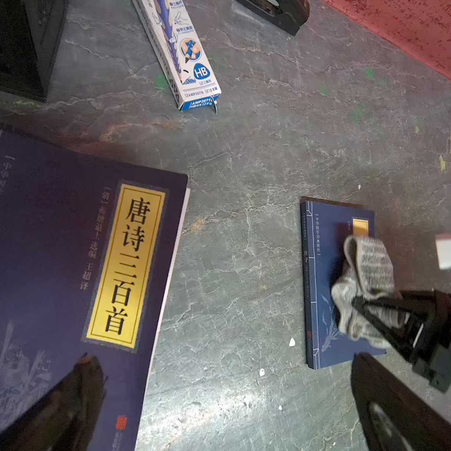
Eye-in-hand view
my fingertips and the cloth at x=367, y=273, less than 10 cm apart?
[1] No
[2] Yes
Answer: [1]
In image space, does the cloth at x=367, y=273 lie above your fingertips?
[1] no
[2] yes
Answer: [2]
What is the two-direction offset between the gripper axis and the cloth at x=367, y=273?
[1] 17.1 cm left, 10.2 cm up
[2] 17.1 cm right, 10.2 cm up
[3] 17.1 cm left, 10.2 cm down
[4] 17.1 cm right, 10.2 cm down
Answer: [4]
